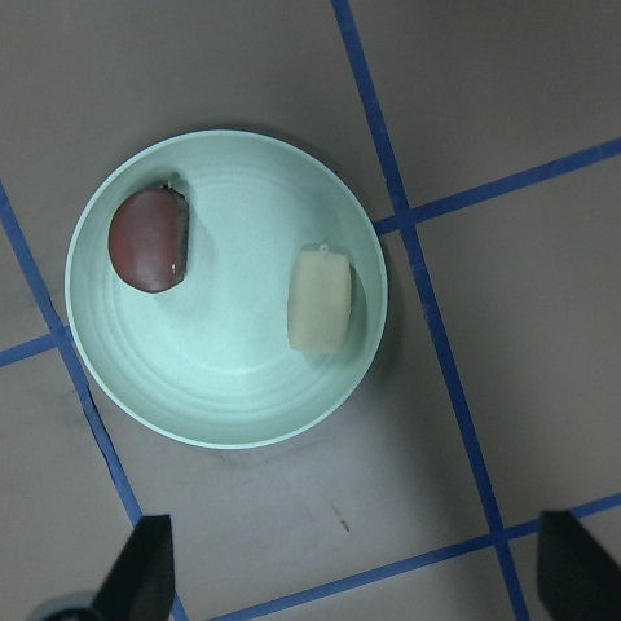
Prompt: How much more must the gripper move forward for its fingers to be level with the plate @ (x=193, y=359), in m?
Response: 0.243 meters

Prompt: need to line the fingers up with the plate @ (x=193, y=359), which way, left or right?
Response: left

